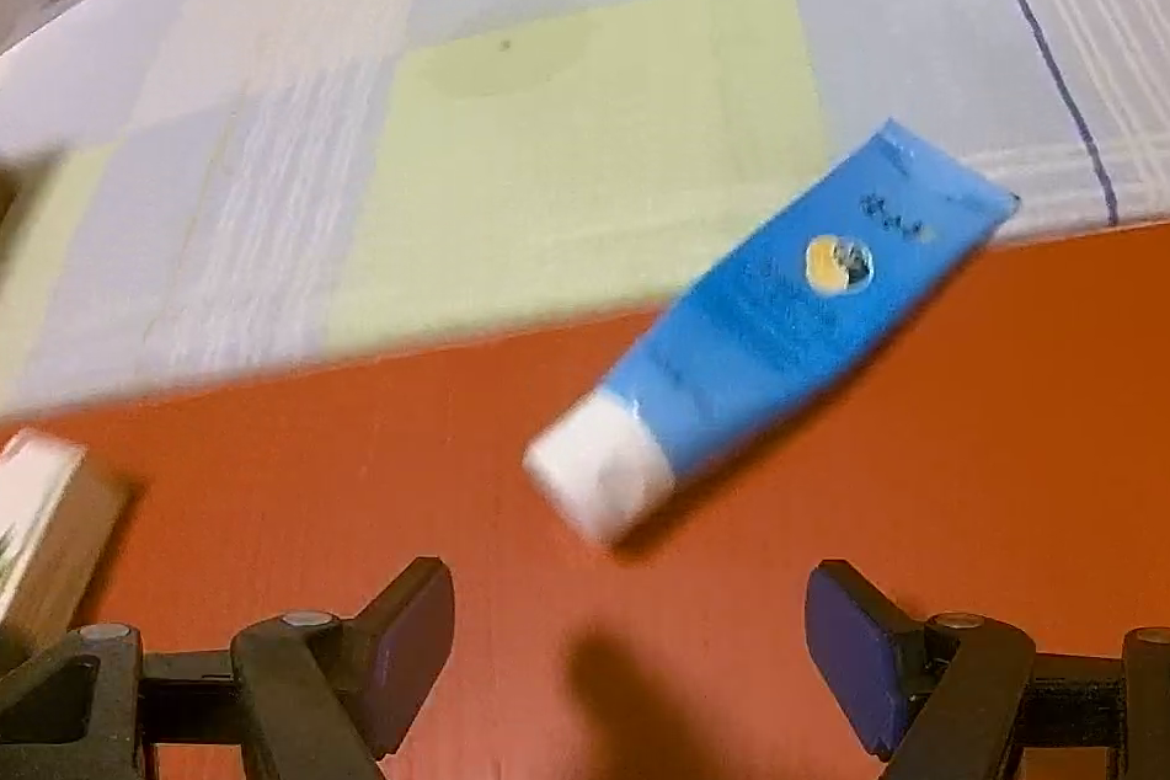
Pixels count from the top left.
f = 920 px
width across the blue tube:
43 millimeters
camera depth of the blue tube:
221 millimeters
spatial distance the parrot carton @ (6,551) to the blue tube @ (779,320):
228 millimeters
